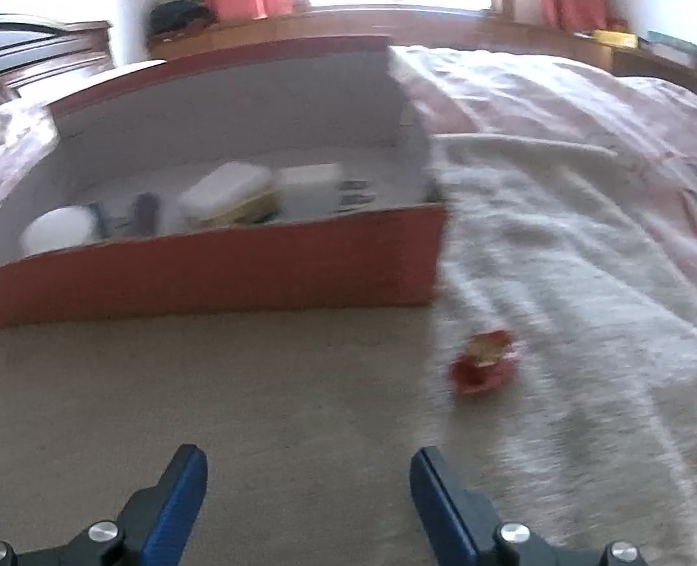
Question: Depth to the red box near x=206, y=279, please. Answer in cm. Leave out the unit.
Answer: 15.9

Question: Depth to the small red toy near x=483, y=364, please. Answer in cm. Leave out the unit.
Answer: 13.7

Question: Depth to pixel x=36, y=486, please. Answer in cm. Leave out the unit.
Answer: 11.3

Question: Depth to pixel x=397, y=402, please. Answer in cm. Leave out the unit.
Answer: 14.3

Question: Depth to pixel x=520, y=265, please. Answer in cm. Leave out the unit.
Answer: 19.7

